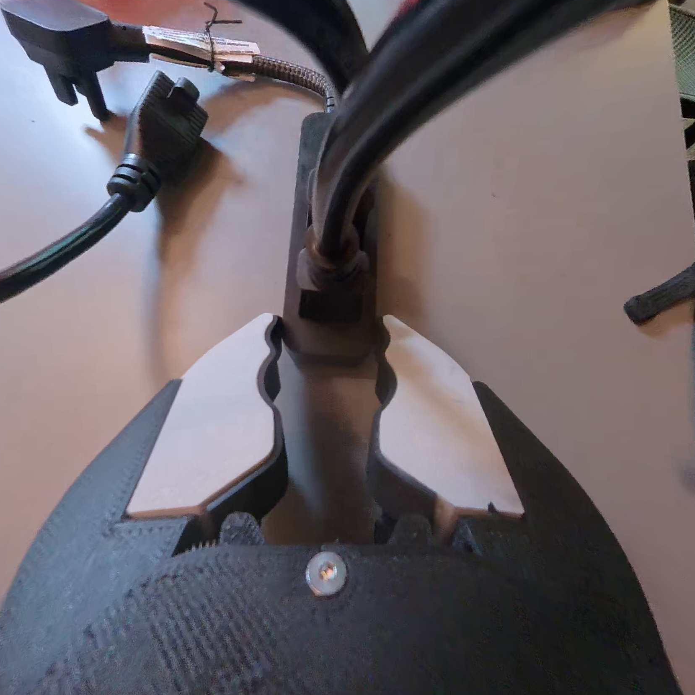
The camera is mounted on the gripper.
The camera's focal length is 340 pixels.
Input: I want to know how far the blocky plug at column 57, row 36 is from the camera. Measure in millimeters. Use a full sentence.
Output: Along the camera's viewing axis, the blocky plug at column 57, row 36 is 136 mm out.
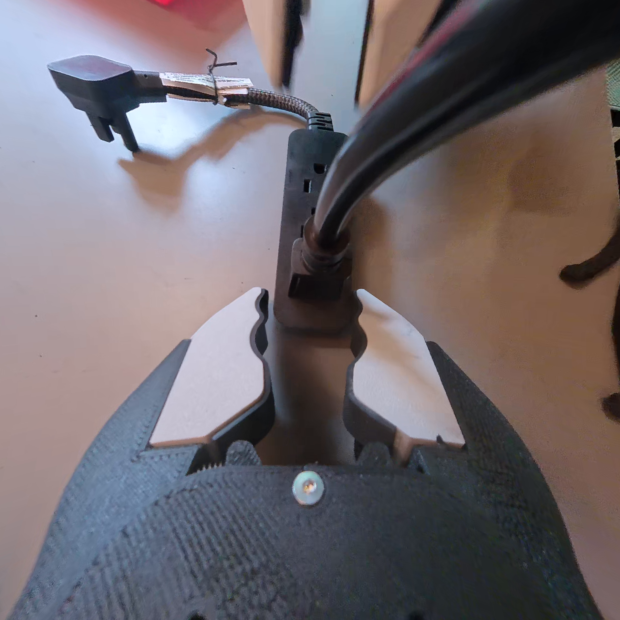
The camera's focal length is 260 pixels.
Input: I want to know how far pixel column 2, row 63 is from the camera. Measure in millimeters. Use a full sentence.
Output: Along the camera's viewing axis, pixel column 2, row 63 is 203 mm out.
